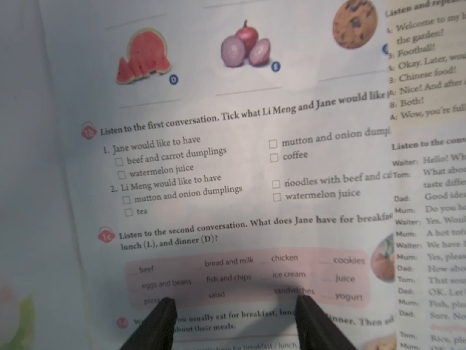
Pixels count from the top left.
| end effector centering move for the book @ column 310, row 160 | right: 34 millimeters / up: 54 millimeters |
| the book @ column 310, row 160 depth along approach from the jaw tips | 26 millimeters |
